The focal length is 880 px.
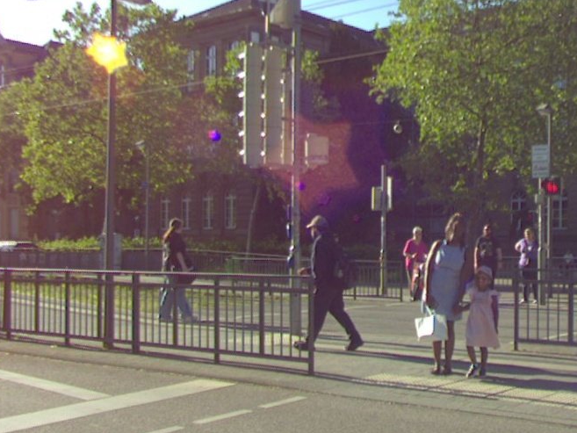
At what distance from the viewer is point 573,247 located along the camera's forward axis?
5574 centimetres

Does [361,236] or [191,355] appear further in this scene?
[361,236]

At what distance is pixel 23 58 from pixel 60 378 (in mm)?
74036

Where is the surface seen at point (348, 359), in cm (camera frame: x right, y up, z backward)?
(73, -164, -1030)

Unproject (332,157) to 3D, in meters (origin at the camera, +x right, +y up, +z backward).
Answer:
(0.64, 0.81, -12.34)

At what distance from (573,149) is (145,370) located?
2322 cm

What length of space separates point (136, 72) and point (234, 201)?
1267 centimetres

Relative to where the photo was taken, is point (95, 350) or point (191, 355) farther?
point (95, 350)

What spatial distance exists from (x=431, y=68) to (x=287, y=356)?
824 inches

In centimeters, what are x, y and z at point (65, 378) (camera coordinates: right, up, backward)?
(-241, -173, -992)

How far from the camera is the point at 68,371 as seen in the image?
10.4 m

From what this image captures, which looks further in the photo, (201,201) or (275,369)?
(201,201)

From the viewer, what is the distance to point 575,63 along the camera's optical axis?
31876mm

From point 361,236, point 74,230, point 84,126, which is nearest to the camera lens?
point 84,126

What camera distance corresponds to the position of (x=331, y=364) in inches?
395

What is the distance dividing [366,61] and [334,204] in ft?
33.9

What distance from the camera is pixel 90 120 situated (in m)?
50.0

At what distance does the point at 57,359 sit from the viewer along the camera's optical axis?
1099cm

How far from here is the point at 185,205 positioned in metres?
61.3

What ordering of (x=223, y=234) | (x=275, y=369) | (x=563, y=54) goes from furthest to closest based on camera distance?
(x=223, y=234)
(x=563, y=54)
(x=275, y=369)

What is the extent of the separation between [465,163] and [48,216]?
4840cm

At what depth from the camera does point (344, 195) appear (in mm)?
51365

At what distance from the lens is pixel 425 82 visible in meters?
35.0
